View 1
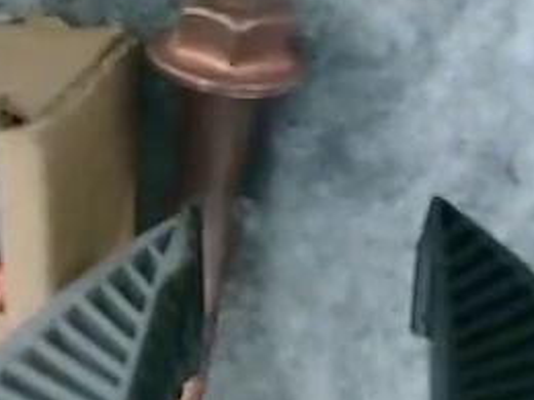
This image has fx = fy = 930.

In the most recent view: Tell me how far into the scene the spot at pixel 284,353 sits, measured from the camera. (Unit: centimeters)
15.1 centimetres, roughly.
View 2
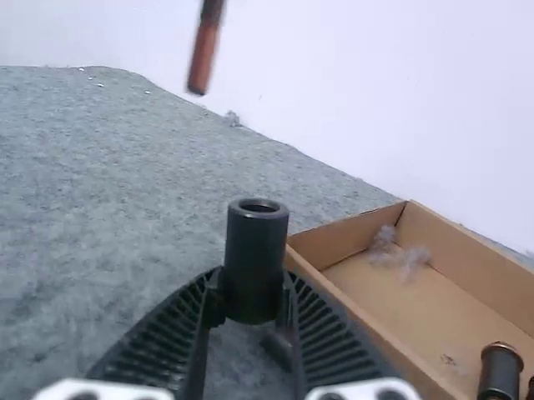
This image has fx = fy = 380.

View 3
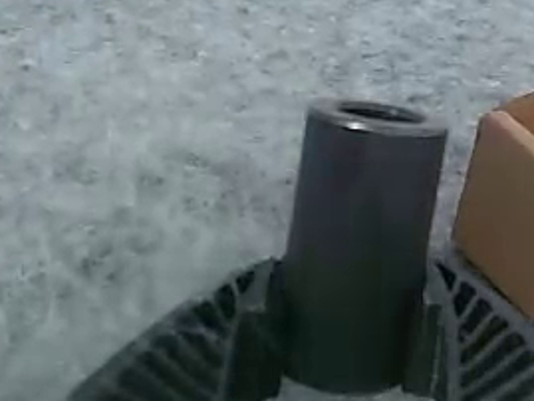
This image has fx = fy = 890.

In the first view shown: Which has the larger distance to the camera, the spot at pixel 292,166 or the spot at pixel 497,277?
It's the spot at pixel 292,166.
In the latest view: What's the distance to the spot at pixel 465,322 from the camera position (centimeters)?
11.3 centimetres or so.
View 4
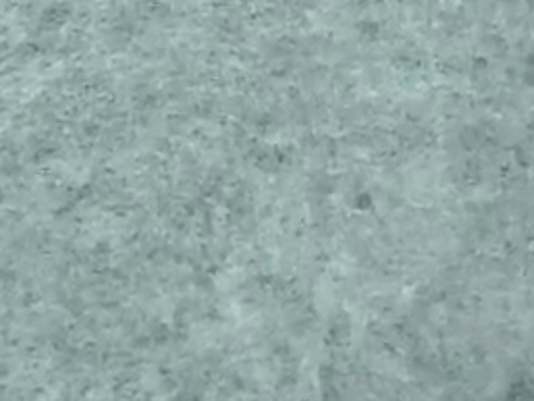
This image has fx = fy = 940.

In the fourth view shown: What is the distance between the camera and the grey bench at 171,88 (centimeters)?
Close to 22.2 centimetres.
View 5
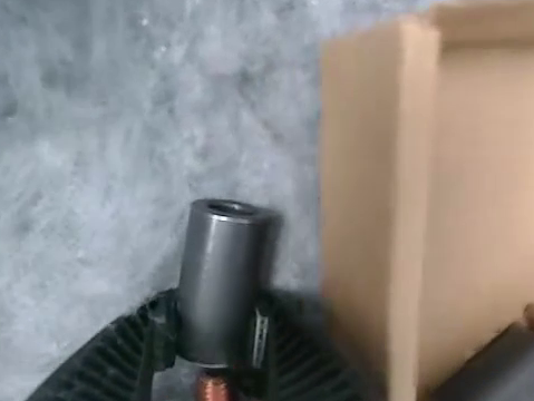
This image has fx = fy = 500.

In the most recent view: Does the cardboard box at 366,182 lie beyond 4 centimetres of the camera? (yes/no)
Yes
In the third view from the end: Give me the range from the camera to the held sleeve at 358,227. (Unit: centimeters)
11.8 centimetres or so.
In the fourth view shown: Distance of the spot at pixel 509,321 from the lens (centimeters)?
About 17.5 centimetres.
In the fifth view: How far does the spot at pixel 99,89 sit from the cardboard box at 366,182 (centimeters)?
Estimated: 6.1 centimetres.
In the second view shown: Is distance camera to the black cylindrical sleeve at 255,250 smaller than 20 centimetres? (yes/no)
Yes
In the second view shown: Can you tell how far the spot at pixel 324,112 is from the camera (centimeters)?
That's 46.5 centimetres.
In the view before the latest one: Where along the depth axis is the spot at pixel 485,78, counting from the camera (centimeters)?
About 20.6 centimetres from the camera.
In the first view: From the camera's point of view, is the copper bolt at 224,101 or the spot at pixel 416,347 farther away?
The spot at pixel 416,347 is deeper.
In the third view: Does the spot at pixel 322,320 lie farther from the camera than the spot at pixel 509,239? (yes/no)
No
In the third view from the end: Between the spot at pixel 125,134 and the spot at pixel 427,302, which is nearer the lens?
The closer one is the spot at pixel 427,302.
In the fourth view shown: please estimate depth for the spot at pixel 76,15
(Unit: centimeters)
Around 23.9 centimetres.
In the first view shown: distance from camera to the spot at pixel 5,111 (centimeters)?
About 10.4 centimetres.
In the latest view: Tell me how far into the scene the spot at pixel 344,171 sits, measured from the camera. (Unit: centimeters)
The depth is 11.2 centimetres.
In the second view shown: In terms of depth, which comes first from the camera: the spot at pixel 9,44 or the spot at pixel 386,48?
Closer: the spot at pixel 386,48
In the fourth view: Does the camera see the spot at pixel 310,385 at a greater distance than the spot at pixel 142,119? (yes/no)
No
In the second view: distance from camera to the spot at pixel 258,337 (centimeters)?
Looks like 20.0 centimetres.
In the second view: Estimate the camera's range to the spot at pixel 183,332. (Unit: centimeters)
About 9.4 centimetres from the camera.
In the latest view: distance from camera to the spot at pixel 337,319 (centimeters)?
Depth: 12.6 centimetres.
